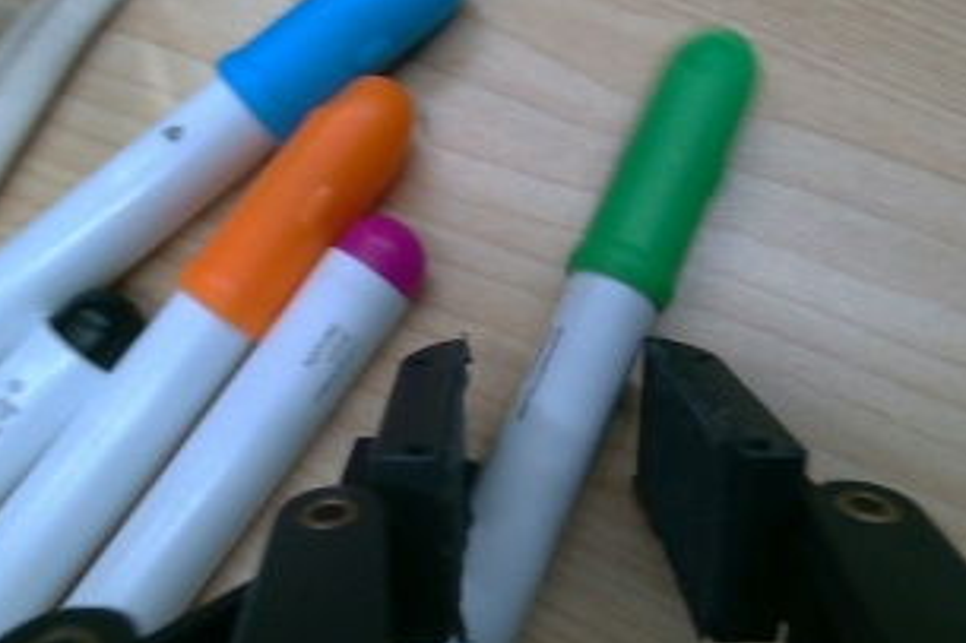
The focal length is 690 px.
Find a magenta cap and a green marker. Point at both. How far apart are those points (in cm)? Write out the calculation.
Magenta cap: pixel (381, 254), depth ≈ 10.7 cm
Green marker: pixel (603, 305), depth ≈ 10.7 cm
Gap in the image plane ≈ 3.5 cm
Depth gap = 10.7 - 10.7 = 0.0 cm
Straight-line distance = √(gap in the image plane² + depth gap²) = √(3.5² + 0.0²) = 3.5 cm
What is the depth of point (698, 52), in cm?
11.6
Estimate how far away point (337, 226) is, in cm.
11.0
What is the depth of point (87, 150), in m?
0.13
